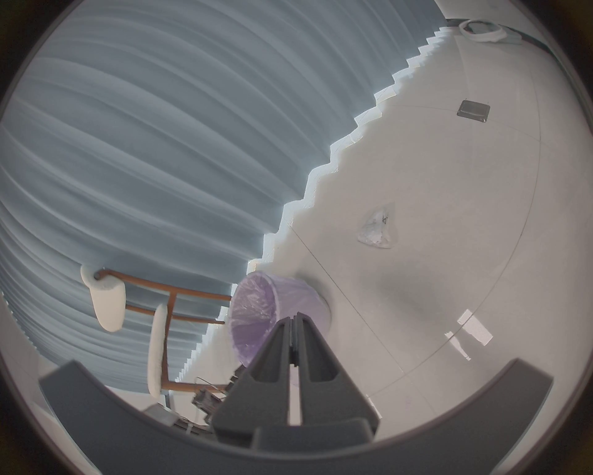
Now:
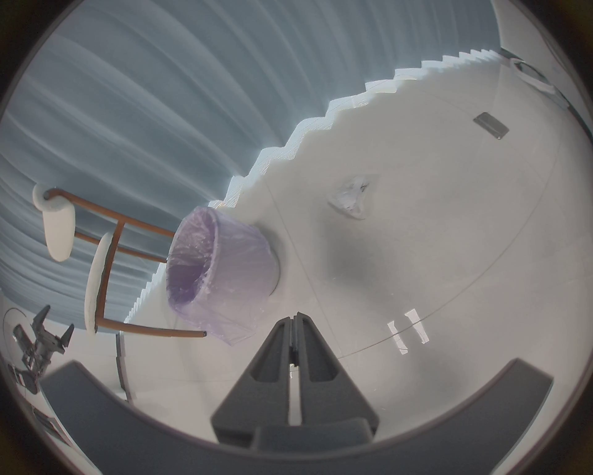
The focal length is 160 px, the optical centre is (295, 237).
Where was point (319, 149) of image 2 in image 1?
[335, 193]
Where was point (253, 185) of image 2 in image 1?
[285, 238]
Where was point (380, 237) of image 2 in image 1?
[412, 258]
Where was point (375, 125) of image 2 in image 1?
[376, 156]
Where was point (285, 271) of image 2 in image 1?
[335, 311]
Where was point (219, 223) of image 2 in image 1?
[274, 284]
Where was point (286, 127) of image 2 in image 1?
[300, 181]
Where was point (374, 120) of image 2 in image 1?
[373, 151]
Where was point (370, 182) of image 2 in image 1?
[389, 211]
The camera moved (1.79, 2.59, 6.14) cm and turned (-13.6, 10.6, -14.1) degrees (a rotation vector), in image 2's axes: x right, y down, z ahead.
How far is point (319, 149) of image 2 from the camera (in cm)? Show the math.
In image 1: (335, 193)
Lens distortion: too large to triangulate
Depth by eye: about 53.4 cm
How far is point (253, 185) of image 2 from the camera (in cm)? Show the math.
In image 1: (285, 238)
Lens distortion: small
Without the rotation = (285, 238) rotated by (13.6, -10.6, 14.1) degrees = (259, 193)
Parallax in y = 193 - 185 = 8 px, too small to triangulate
Depth by eye: about 66.0 cm
